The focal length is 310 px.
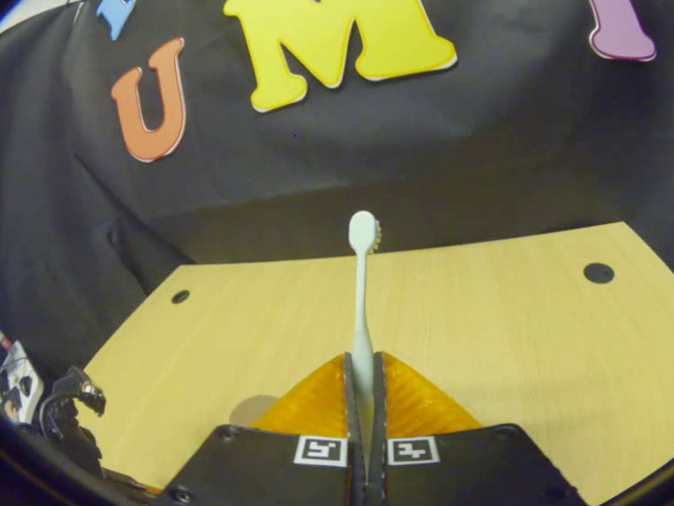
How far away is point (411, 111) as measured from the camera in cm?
41.2

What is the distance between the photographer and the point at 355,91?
1.386ft

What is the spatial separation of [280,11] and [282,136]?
282mm

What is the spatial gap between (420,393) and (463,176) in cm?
44.1

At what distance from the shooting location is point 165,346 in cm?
48.3

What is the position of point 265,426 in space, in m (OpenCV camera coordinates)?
(-0.026, 0.067, 0.084)

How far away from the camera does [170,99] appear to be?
543 mm

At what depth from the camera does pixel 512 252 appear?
0.453m

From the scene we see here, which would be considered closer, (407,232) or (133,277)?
(407,232)

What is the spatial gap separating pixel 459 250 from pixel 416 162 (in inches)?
7.71

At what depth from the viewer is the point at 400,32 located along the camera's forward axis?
335mm

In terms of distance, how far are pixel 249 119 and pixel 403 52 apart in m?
0.321

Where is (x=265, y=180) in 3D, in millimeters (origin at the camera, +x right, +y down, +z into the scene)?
(-146, -162, 576)

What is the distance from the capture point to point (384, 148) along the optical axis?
1.526 feet

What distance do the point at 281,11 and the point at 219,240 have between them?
59.6 cm

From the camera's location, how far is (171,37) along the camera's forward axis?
447 millimetres

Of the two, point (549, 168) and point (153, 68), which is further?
point (153, 68)

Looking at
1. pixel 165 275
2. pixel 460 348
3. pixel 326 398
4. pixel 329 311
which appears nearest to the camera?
pixel 326 398

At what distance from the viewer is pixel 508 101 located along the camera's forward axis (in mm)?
344

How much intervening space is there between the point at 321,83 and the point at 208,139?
29.0cm

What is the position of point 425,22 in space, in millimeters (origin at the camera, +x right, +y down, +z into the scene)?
(122, -389, 309)

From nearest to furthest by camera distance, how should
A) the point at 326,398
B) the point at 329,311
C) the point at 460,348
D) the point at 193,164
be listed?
the point at 326,398
the point at 460,348
the point at 329,311
the point at 193,164

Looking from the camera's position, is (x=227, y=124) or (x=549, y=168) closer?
(x=549, y=168)
